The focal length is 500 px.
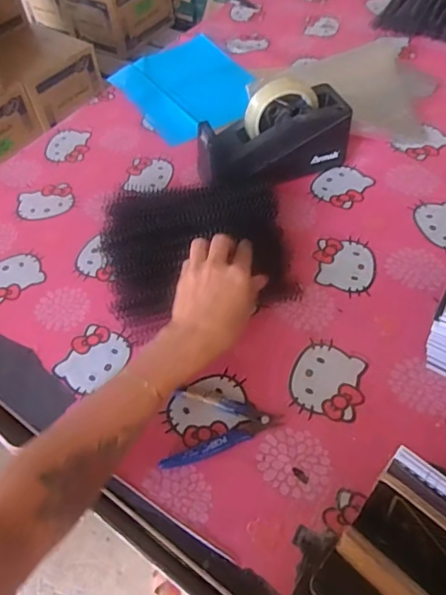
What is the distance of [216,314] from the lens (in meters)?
0.473

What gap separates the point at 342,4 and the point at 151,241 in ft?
2.531

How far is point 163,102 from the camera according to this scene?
33.69 inches

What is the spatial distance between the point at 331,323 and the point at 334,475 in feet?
0.545

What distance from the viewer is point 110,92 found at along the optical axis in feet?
2.899

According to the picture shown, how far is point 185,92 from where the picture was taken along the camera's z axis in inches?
34.70

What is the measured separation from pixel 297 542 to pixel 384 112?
63.6 cm

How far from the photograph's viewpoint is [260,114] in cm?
64.9

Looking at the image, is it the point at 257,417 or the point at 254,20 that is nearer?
the point at 257,417

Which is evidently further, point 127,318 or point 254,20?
point 254,20

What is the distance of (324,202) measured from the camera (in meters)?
0.681

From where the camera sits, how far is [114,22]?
2446 millimetres

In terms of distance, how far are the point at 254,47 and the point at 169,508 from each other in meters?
0.853

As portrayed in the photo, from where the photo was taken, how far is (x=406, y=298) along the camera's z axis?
0.580 meters

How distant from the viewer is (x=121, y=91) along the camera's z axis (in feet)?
2.897

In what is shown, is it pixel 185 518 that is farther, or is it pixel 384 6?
pixel 384 6

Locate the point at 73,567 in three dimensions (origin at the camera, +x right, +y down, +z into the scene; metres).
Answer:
(-0.371, 0.668, 1.251)

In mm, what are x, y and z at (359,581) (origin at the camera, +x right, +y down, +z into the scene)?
(109, 228, 413)

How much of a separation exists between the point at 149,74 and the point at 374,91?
0.414 meters

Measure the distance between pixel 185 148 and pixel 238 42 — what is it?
0.335m

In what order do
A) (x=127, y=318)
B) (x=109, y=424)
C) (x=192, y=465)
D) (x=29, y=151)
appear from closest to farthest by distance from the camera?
(x=109, y=424)
(x=192, y=465)
(x=127, y=318)
(x=29, y=151)

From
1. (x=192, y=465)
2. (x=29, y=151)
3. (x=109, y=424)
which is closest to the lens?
(x=109, y=424)

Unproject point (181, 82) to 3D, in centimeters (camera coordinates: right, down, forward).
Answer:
(-7.6, -39.7, 90.6)
